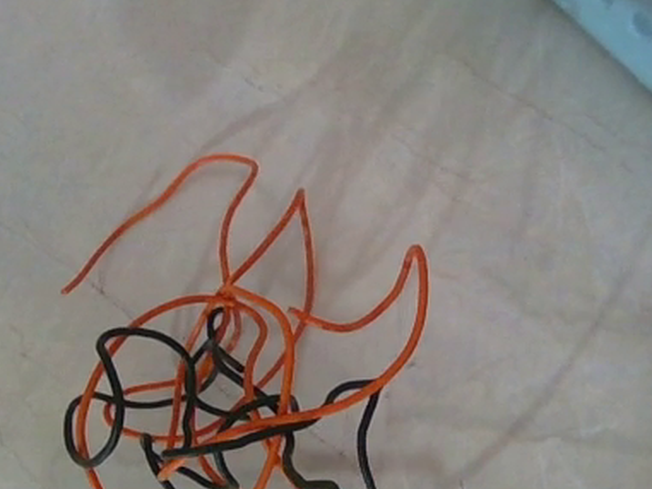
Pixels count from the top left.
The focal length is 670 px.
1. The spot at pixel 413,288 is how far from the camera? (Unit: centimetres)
18.4 cm.
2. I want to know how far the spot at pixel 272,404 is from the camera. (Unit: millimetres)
168 mm.
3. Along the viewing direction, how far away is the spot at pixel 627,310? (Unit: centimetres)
17.2 cm.
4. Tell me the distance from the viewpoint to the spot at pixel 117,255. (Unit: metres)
0.203 m.
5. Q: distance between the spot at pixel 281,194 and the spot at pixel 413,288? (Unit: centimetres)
4.9 cm.
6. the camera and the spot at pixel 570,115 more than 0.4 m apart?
No.
